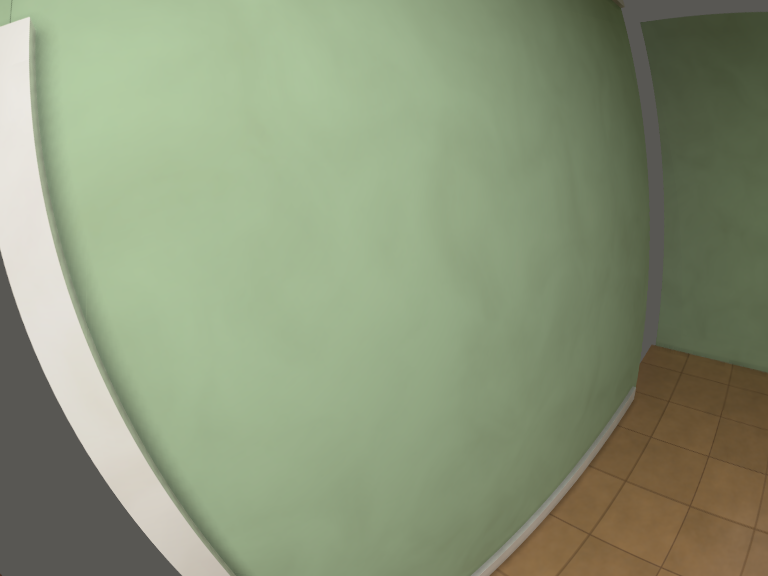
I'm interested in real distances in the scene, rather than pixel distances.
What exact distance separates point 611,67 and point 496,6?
3.380ft

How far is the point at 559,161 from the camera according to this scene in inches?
46.81

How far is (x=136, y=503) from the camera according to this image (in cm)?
49.2

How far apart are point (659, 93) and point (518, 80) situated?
231.2 cm

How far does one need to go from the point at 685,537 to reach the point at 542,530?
0.811 meters

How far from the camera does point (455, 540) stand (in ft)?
3.916

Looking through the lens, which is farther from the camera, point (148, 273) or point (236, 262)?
point (236, 262)

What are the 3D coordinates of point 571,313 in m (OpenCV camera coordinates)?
(0.752, 0.102, 1.394)

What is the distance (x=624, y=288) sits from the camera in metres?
1.809

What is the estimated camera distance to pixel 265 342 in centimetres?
66.6

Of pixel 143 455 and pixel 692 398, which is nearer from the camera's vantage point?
pixel 143 455

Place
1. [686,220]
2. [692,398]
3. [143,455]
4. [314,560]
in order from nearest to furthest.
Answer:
[143,455] < [314,560] < [692,398] < [686,220]

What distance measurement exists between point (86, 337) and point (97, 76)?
40.6cm

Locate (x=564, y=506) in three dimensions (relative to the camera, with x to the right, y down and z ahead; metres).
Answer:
(1.002, 1.212, 1.701)

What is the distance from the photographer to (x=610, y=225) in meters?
1.557

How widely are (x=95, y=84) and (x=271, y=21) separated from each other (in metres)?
0.333

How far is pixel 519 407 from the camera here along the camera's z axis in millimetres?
1257

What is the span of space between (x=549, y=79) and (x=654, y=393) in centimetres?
247.1

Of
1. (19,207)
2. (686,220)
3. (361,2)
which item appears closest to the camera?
(19,207)

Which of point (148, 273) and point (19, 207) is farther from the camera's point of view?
point (148, 273)

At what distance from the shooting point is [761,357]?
79.20 inches

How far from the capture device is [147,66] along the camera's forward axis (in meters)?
0.455

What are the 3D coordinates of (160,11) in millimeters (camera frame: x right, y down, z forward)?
(-375, -464, 439)
